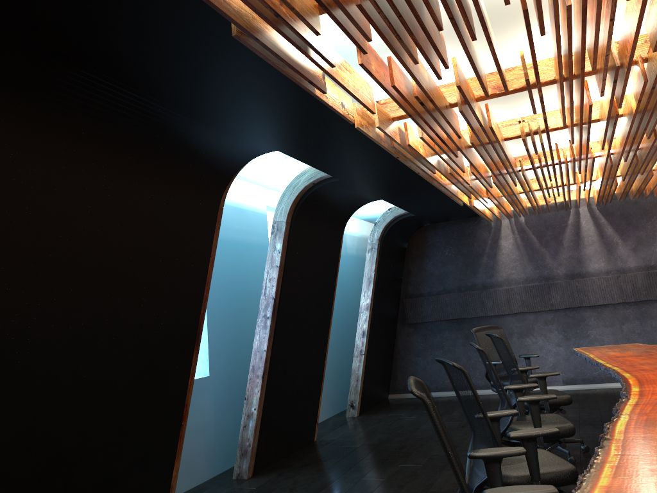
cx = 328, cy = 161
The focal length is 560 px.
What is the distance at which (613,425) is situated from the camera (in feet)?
10.2

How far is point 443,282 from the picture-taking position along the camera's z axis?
10.4m

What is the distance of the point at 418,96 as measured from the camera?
376 centimetres

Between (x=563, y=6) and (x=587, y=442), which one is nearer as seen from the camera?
(x=563, y=6)

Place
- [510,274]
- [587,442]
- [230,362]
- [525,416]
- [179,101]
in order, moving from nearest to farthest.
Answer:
[179,101] → [525,416] → [587,442] → [230,362] → [510,274]

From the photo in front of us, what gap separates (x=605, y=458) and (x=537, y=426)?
1.87 meters

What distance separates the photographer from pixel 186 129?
13.9 feet

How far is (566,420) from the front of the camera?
4471 millimetres

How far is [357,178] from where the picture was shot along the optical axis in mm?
6360

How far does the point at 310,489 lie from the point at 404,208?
13.9ft

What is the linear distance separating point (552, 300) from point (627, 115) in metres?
5.55

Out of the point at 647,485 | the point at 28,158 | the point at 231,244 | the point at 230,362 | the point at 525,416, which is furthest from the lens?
the point at 231,244

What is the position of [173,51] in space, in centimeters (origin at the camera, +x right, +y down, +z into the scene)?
(-85, -61, 309)

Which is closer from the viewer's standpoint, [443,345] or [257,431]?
[257,431]

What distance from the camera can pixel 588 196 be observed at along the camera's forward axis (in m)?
8.55

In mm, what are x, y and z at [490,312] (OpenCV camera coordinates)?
(2872, 2673, 9975)

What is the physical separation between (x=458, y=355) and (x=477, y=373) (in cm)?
42

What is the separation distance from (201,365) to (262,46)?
15.9 ft

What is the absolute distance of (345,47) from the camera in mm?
4393

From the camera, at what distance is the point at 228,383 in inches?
267

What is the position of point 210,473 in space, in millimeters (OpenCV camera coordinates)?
(-1294, 3401, 6149)

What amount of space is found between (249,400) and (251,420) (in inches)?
7.9

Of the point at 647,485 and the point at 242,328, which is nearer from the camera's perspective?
the point at 647,485
